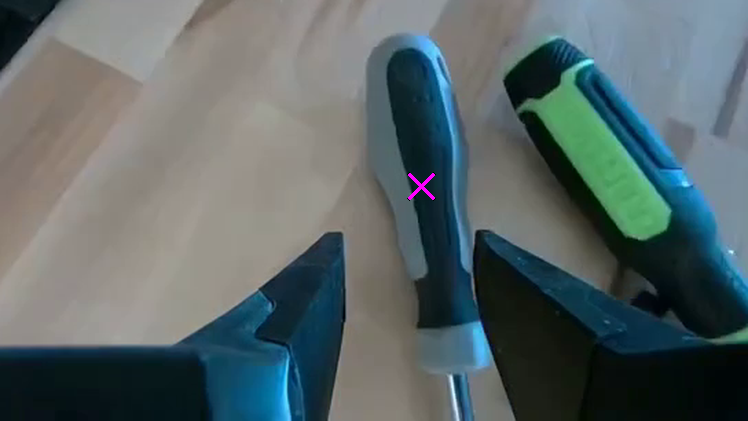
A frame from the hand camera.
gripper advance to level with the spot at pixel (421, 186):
0.02 m.
